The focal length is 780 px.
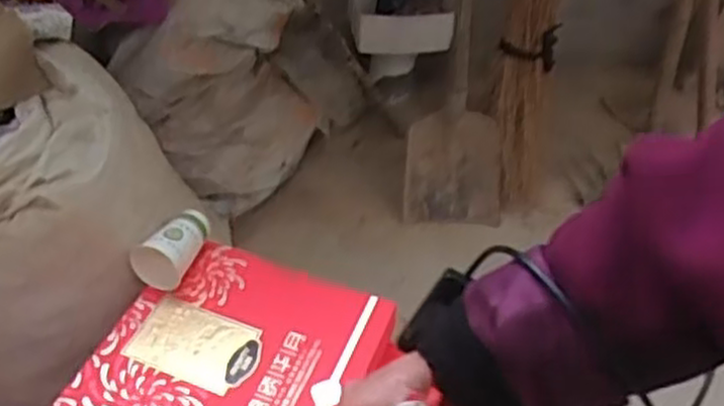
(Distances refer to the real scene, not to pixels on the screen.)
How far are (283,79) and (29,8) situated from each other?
24.05 inches

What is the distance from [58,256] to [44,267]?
2.3cm

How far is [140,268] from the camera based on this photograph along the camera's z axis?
3.705 ft

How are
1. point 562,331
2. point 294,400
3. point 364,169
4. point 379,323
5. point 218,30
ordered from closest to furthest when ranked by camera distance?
point 562,331
point 294,400
point 379,323
point 218,30
point 364,169

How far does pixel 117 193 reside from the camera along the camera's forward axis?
3.547 ft

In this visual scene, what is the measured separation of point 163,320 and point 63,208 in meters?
0.211

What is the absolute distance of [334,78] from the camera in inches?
71.20

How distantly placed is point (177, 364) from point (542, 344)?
0.718 m

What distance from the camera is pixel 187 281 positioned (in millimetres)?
1136

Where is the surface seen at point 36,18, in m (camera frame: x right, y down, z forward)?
(-0.484, -0.275, 1.155)

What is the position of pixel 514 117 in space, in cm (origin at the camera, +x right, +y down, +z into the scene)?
(36.5, -20.5, 186.2)

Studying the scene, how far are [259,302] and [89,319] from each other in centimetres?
24.1

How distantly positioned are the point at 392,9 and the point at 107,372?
117.6cm

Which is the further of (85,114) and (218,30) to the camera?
(218,30)

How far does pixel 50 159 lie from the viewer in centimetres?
104.5

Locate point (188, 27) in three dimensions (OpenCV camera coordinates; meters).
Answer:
(-0.309, -0.312, 1.381)

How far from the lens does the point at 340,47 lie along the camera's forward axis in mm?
1773

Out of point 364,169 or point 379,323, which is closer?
point 379,323

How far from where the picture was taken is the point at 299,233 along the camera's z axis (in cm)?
170.3

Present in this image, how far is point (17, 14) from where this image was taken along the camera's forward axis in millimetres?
1117

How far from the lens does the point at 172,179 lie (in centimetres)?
128.5

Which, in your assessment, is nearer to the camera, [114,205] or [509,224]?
[114,205]

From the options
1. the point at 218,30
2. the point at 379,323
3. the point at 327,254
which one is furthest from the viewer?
the point at 327,254
